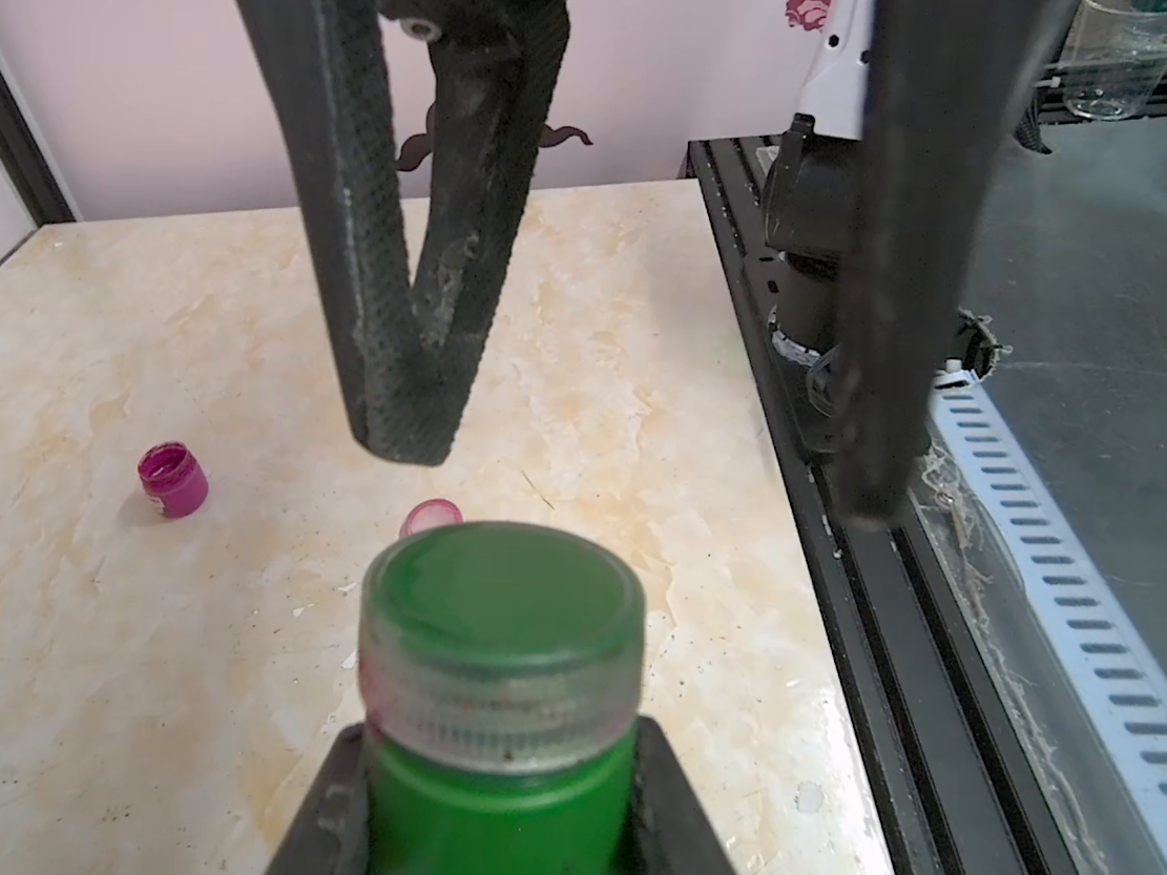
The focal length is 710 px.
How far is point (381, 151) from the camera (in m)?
0.076
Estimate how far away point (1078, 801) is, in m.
0.275
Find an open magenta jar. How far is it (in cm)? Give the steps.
Location: (174, 479)
Edge pixels: (153, 448), (193, 513)
Apparent size = √((193 - 153)² + (513 - 448)²) = 76 px
Real size ≈ 4.6 cm
Distance from the camera = focal length × real size / apparent size = 710 × 4.6 / 76 = 43.0 cm
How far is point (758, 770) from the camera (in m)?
0.297
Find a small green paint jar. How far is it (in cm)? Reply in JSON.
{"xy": [501, 853], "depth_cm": 7.2}
